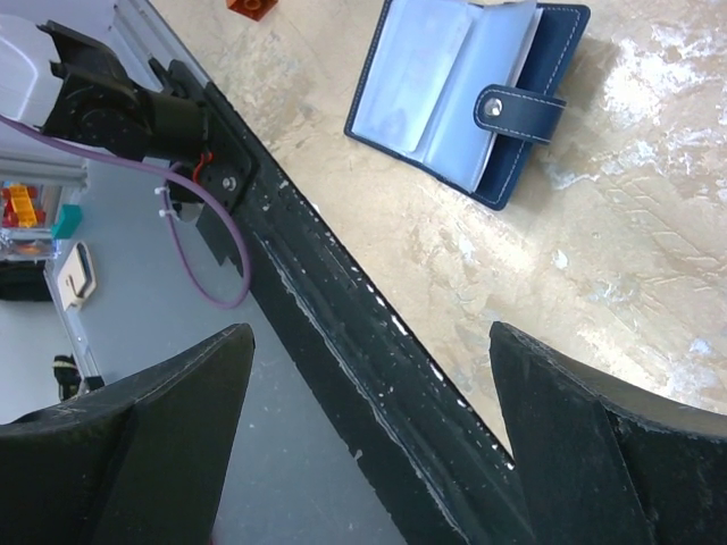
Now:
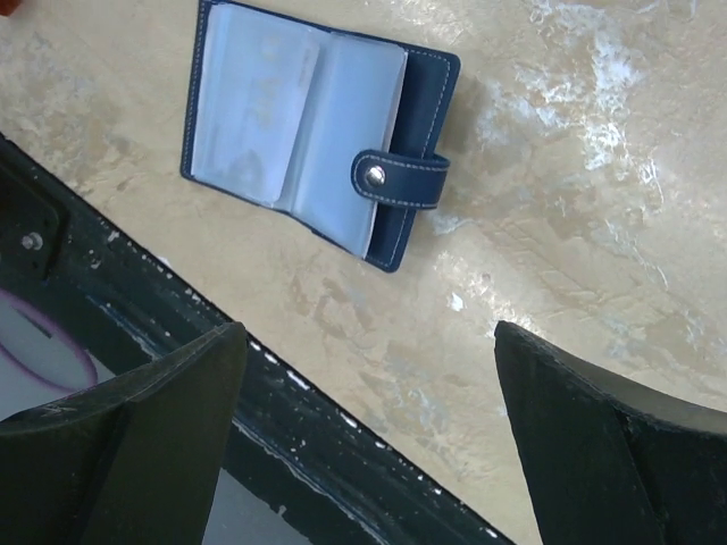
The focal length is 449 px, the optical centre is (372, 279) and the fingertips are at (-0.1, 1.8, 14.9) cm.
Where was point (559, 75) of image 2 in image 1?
[700, 31]
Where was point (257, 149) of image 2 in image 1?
[405, 107]
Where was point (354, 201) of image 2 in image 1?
[475, 137]
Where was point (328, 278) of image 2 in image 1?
[444, 229]
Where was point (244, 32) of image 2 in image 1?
[416, 12]
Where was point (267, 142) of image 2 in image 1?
[414, 101]
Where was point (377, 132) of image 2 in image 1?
[504, 76]
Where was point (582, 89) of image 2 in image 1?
[723, 42]
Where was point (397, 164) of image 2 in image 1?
[514, 95]
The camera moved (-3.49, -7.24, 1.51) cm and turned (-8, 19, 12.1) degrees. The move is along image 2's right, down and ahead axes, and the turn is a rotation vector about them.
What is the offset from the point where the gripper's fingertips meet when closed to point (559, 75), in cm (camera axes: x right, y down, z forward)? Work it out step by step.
Match in image 1: (700, 31)
Lens distortion: small
With the camera's turn undone = (700, 31) rotated by (8, -19, -12.1) degrees = (472, -59)
Parallax in y = -59 - 75 = -134 px
Pixels from centre = -59 - 279 = -338 px
Depth = (focal length * move down - pixels from centre * move ahead) / parallax = (449 * (-7.24) - (-338) * 1.51) / (-134) = (-3250.76 - (-510.38)) / (-134) = -2740.38 / (-134) = 20.5 cm
Right of the camera ~ 8.6 cm
Down from the camera ~ -9.4 cm
From the fingertips = (right, down, depth) - fingertips = (8.6, -9.4, 20.5) - (-0.1, 1.8, 14.9) = (8.7, -11.2, 5.6) cm
Between the fingers? no
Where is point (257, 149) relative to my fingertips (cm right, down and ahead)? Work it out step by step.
Match in image 1: (405, 107)
Lens distortion: small
With the camera's turn undone = (405, 107) rotated by (8, -19, -12.1) degrees = (202, 33)
Parallax in y = 33 - 149 = -116 px
Pixels from centre = 33 - 279 = -246 px
Depth = (focal length * move down - pixels from centre * move ahead) / parallax = (449 * (-7.24) - (-246) * 1.51) / (-116) = (-3250.76 - (-371.46)) / (-116) = -2879.3 / (-116) = 24.8 cm
Right of the camera = (x - centre x) * depth / focal length = (257 - 372) * 24.8 / 449 = -6.4 cm
Down from the camera = (y - centre y) * depth / focal length = (149 - 279) * 24.8 / 449 = -7.2 cm
From the fingertips = (right, down, depth) - fingertips = (-6.4, -7.2, 24.8) - (-0.1, 1.8, 14.9) = (-6.3, -9.0, 9.9) cm
Between the fingers? no
